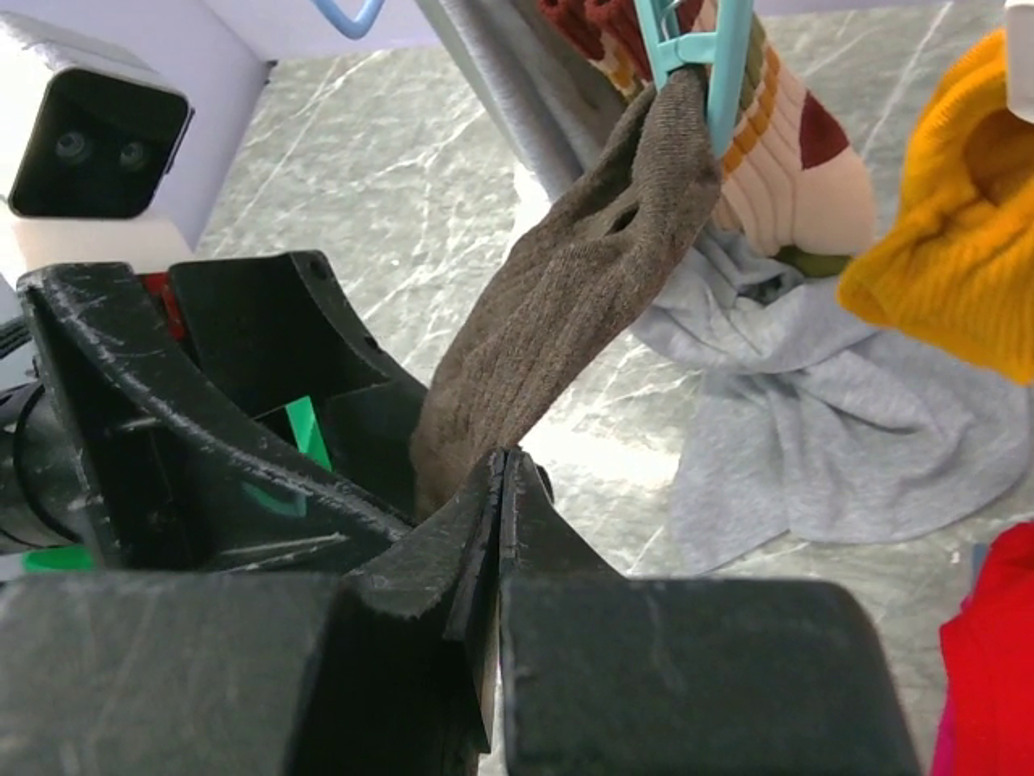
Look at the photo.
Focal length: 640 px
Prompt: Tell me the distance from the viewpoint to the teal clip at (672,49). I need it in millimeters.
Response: 150 mm

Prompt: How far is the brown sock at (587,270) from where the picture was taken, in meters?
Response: 0.153 m

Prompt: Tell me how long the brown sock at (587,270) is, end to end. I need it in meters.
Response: 0.116 m

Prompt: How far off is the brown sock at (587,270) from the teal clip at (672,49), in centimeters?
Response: 5.6 cm

